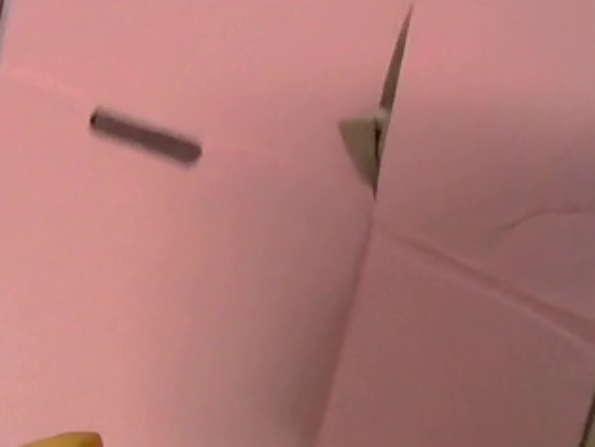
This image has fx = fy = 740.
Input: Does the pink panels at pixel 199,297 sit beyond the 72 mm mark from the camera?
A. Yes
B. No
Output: A. Yes
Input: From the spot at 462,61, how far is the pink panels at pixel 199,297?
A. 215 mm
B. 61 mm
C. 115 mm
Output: B. 61 mm
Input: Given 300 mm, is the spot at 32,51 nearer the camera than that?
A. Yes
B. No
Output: A. Yes
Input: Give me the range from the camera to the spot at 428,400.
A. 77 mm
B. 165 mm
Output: A. 77 mm
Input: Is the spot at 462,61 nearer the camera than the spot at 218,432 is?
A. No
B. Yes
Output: B. Yes
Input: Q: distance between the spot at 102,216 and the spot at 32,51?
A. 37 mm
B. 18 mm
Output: A. 37 mm
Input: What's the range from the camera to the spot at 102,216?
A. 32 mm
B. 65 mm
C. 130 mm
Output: C. 130 mm
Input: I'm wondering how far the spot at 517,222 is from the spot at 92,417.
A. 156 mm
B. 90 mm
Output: B. 90 mm
